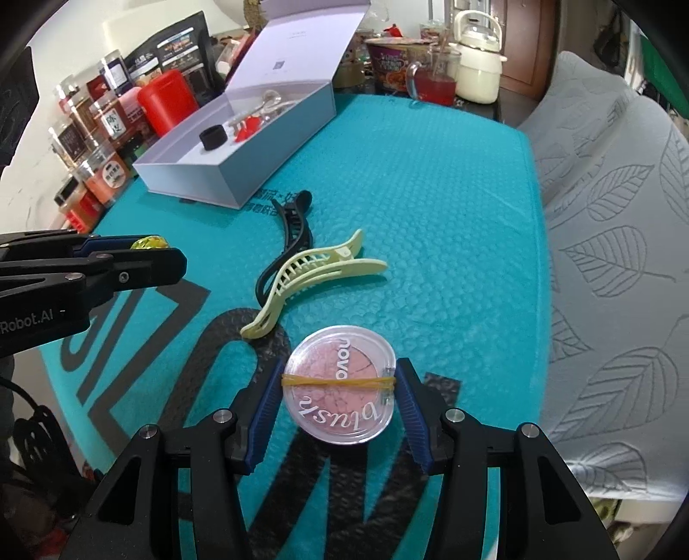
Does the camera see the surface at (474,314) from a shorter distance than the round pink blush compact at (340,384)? No
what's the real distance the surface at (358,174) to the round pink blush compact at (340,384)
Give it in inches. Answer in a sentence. Going straight from the surface at (358,174) to the round pink blush compact at (340,384) covers 8.4 inches.
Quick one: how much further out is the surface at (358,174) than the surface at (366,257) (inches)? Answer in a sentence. The depth gap between the surface at (366,257) and the farther surface at (358,174) is 2.0 inches.
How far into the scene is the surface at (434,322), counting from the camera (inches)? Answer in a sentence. The surface at (434,322) appears at a camera distance of 6.6 inches.
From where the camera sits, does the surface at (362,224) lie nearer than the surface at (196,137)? Yes
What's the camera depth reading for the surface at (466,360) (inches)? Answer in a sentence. The distance from the camera to the surface at (466,360) is 5.9 inches.
